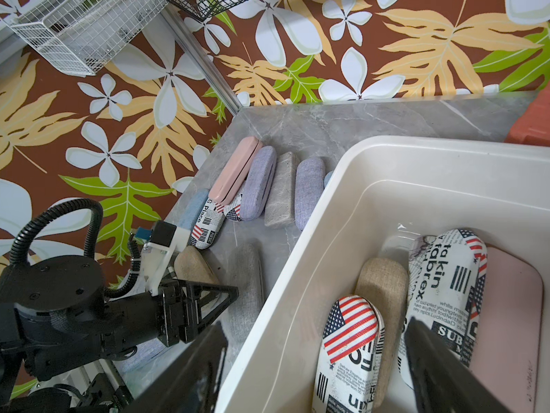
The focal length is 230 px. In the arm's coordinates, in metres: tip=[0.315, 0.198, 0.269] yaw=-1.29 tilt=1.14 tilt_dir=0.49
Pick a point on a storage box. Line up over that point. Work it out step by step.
Storage box: at (548, 204)
Where the gripper would land: (387, 369)
Error right in the image ≈ 0.161 m
Error up in the image ≈ 0.100 m
Image right, in the arm's axes = (cos(yaw), sin(yaw)) = (cos(-1.29), sin(-1.29)) = (0.277, -0.961)
Image up, in the arm's axes = (-sin(yaw), cos(yaw)) = (0.961, 0.277)
Move = error right · image right + error up · image up = 0.161 · (0.277, -0.961) + 0.100 · (0.961, 0.277) = (0.141, -0.127) m
New position = tip + move = (0.315, 0.198) + (0.141, -0.127) = (0.456, 0.071) m
Length of the move = √(0.141² + (-0.127)²) = 0.190 m
Lined up already (within 0.02 m)? 0.190 ≥ 0.02, so no
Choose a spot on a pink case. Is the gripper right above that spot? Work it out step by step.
Pink case: at (232, 177)
Where the gripper would land: (387, 369)
Error right in the image ≈ -0.258 m
Error up in the image ≈ 0.324 m
Image right, in the arm's axes = (cos(yaw), sin(yaw)) = (cos(-1.29), sin(-1.29)) = (0.277, -0.961)
Image up, in the arm's axes = (-sin(yaw), cos(yaw)) = (0.961, 0.277)
Move = error right · image right + error up · image up = -0.258 · (0.277, -0.961) + 0.324 · (0.961, 0.277) = (0.240, 0.338) m
New position = tip + move = (0.315, 0.198) + (0.240, 0.338) = (0.555, 0.536) m
Length of the move = √(0.240² + 0.338²) = 0.415 m
Lined up (within 0.02 m)? 0.415 ≥ 0.02, so no
